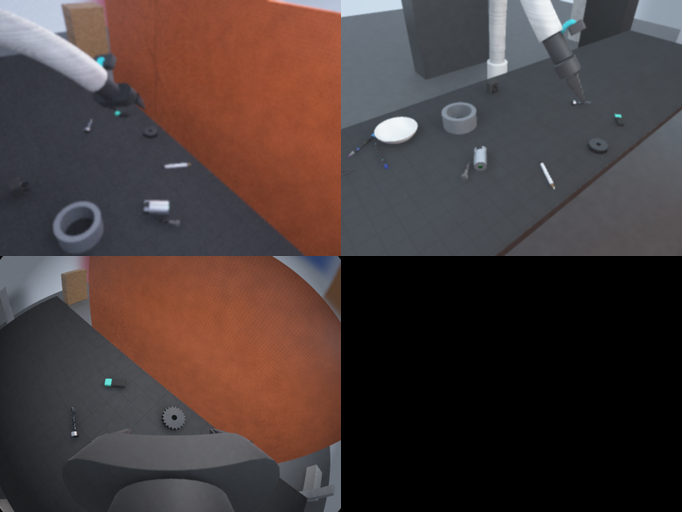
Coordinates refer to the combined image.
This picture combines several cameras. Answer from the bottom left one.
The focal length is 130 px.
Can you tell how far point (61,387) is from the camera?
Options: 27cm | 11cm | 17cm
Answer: 27cm
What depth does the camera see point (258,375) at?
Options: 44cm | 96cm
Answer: 44cm
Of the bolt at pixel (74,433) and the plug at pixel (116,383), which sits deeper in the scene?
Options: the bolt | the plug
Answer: the plug
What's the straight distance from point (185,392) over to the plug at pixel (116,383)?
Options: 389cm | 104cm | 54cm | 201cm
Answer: 54cm
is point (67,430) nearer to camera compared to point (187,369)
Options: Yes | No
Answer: Yes
